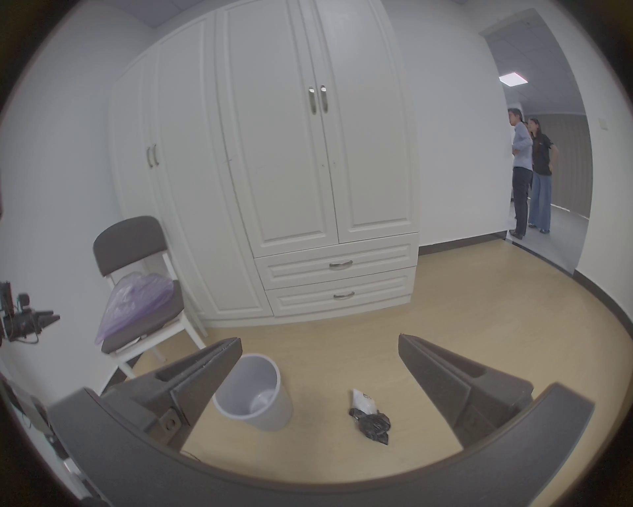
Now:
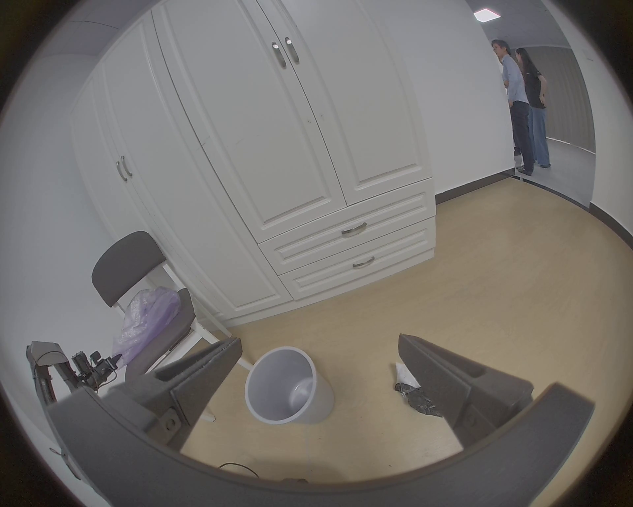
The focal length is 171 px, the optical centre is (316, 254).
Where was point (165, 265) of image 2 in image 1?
[165, 254]
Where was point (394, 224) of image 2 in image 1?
[377, 267]
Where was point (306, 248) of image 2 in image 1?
[295, 272]
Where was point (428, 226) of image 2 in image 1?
[408, 274]
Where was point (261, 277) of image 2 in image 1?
[250, 288]
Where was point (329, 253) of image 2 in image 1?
[314, 281]
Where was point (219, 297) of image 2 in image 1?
[205, 296]
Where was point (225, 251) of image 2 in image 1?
[223, 257]
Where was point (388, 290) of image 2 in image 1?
[361, 325]
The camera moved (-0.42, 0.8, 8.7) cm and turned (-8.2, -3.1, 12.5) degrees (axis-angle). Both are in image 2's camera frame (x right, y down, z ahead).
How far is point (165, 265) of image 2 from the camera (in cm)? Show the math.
Same point in image 1: (165, 254)
Lens distortion: too large to triangulate
Depth by eye ≈ 65.7 cm
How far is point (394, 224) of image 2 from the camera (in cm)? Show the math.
Same point in image 1: (377, 267)
Lens distortion: small
With the camera's turn undone = (377, 267) rotated by (8.2, 3.1, -12.5) degrees = (387, 228)
Disparity in x = 387 - 394 = -7 px, too small to triangulate
Depth by eye ≈ 70.3 cm
